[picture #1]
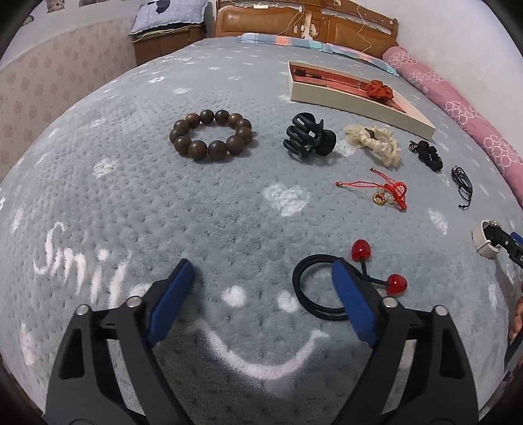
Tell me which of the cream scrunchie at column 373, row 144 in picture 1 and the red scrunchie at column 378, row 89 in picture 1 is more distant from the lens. the red scrunchie
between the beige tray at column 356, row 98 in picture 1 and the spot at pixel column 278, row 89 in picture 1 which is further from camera the spot at pixel column 278, row 89 in picture 1
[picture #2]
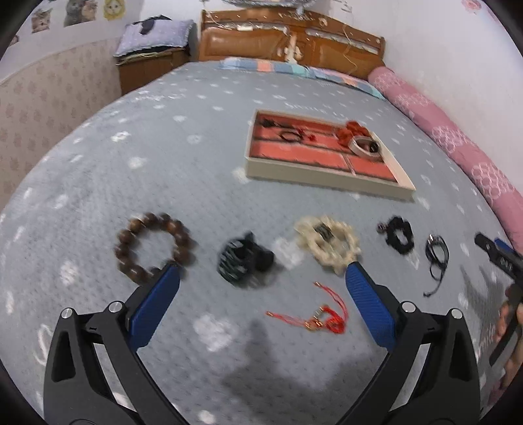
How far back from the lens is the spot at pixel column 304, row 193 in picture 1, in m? 0.171 m
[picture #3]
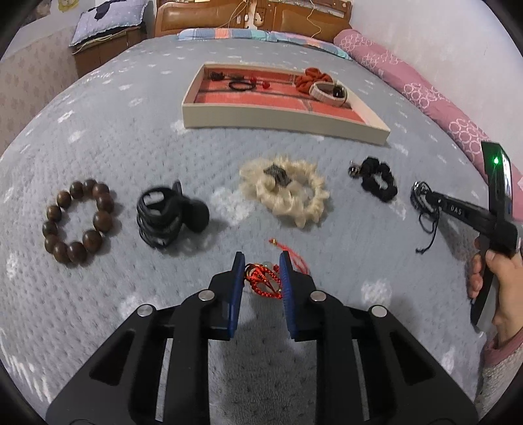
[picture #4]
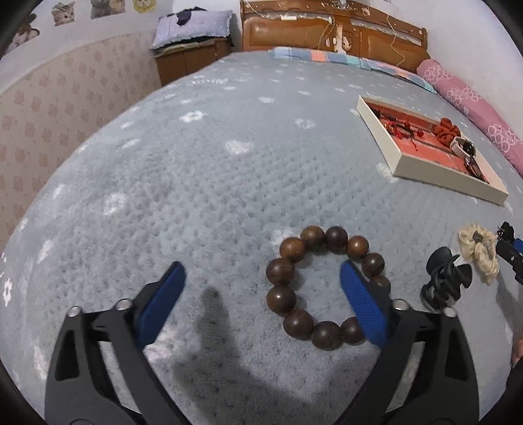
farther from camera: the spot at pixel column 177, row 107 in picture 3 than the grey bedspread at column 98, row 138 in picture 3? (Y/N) Y
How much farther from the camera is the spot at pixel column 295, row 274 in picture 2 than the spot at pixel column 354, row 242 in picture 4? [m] 0.068 m
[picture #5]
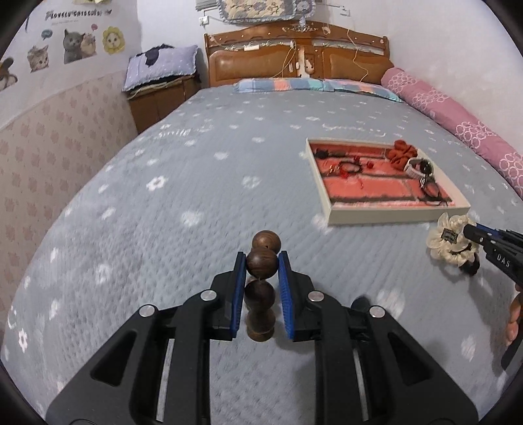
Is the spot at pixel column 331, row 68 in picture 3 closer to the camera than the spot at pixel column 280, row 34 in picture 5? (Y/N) Y
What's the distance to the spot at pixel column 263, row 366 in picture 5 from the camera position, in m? 0.145 m
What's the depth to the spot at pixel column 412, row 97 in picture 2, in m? 0.954 m
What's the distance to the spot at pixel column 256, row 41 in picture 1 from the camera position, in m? 1.041 m
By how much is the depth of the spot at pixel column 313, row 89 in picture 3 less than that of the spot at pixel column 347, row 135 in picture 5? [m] 0.193 m
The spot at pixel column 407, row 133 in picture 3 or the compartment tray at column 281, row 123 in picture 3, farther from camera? the spot at pixel column 407, row 133 in picture 3
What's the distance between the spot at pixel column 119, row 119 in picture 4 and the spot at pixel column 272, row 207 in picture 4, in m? 0.511 m
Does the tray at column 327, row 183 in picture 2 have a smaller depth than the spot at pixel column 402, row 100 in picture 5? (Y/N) Y
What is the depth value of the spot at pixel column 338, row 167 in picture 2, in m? 0.362 m
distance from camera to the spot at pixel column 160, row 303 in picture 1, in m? 0.070 m
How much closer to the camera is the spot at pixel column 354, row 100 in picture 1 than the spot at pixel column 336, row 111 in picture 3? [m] 0.055 m
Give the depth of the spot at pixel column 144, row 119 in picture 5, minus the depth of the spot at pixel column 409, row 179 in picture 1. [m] 1.265 m
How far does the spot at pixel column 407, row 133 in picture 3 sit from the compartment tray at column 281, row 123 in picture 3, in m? 0.348 m
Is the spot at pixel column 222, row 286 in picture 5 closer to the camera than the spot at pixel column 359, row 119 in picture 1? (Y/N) Y
